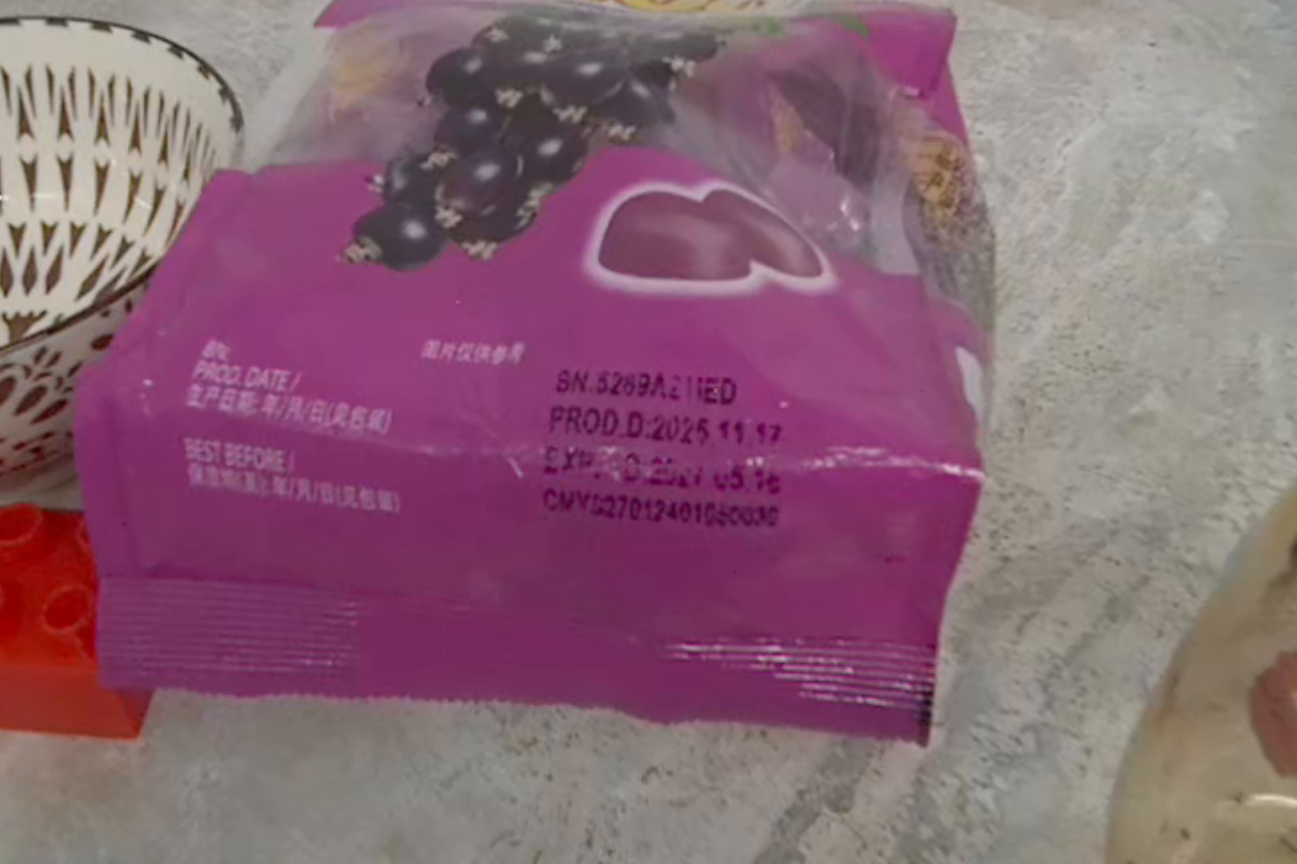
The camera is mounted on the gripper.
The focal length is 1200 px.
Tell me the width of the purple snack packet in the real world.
approximately 12.9 centimeters
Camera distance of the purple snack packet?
approximately 16.7 centimeters
